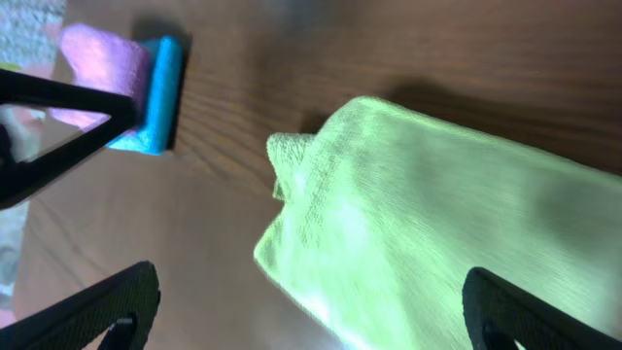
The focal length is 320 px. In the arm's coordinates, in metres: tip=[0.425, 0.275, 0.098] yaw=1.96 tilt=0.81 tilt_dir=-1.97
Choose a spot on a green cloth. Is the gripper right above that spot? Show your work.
Green cloth: at (424, 199)
Spot straight below the gripper: (386, 263)
Offset right in the picture ≈ 0.017 m
Offset up in the picture ≈ 0.029 m
Picture right, in the arm's axes = (cos(yaw), sin(yaw)) = (cos(1.96), sin(1.96)) = (-0.379, 0.925)
Picture up, in the arm's axes = (-sin(yaw), cos(yaw)) = (-0.925, -0.379)
Move = offset right · picture right + offset up · picture up = 0.017 · (-0.379, 0.925) + 0.029 · (-0.925, -0.379) = (-0.033, 0.005) m
New position = tip + move = (0.425, 0.275) + (-0.033, 0.005) = (0.392, 0.280) m
Length of the move = √((-0.033)² + 0.005²) = 0.033 m
Lined up (within 0.02 m)? 0.033 ≥ 0.02, so no
